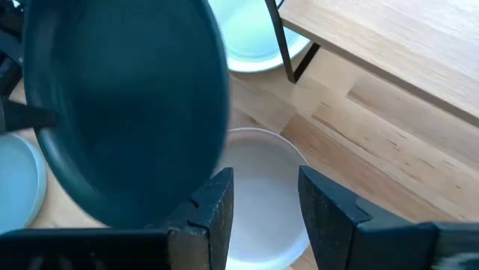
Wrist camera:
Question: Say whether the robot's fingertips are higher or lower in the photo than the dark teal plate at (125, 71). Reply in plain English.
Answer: In the photo, the robot's fingertips appear lower than the dark teal plate at (125, 71).

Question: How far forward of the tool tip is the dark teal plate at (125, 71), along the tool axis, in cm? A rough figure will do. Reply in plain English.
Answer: In the pointing direction, the distance still to close between the jaws and the dark teal plate at (125, 71) is 10 cm.

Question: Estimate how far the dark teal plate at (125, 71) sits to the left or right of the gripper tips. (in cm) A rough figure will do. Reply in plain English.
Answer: The side-to-side move that centers the gripper on the dark teal plate at (125, 71) is 10 cm to the left.

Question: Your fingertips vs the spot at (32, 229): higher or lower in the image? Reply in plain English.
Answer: The fingertips are higher in the image.

